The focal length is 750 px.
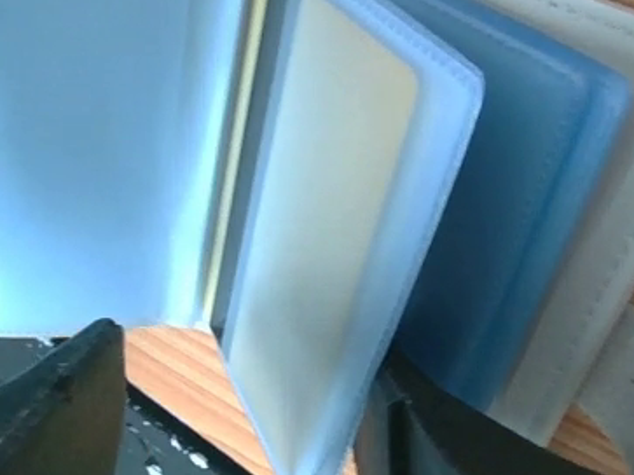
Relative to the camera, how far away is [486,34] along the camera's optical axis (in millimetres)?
114

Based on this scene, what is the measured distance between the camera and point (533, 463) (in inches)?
3.17

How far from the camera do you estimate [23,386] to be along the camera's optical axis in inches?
4.26

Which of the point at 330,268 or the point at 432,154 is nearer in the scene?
the point at 432,154

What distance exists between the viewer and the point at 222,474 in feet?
0.71

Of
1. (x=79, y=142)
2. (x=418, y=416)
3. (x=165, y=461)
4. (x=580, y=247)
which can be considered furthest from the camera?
(x=165, y=461)

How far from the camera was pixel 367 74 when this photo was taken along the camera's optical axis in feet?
0.36

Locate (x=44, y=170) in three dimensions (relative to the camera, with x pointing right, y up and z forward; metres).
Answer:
(-0.053, 0.013, 0.141)

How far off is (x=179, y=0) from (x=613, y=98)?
73mm

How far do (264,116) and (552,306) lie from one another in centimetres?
6.1

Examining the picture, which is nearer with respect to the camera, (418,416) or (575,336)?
(418,416)

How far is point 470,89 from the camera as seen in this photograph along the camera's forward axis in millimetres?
92

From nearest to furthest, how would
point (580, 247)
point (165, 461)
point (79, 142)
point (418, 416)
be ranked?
point (418, 416)
point (580, 247)
point (79, 142)
point (165, 461)

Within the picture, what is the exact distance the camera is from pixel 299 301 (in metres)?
0.14

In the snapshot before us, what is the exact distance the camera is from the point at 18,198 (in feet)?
0.47

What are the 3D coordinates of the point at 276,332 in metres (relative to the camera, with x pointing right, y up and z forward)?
(-0.008, -0.018, 0.144)

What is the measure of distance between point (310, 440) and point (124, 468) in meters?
0.14

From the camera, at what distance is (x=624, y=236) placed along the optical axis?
11.6 centimetres

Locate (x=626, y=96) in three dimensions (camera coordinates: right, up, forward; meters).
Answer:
(0.041, 0.019, 0.104)

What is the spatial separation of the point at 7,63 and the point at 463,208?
0.08 metres

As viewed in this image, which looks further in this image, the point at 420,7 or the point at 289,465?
the point at 289,465

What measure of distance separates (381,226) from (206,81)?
0.05 meters
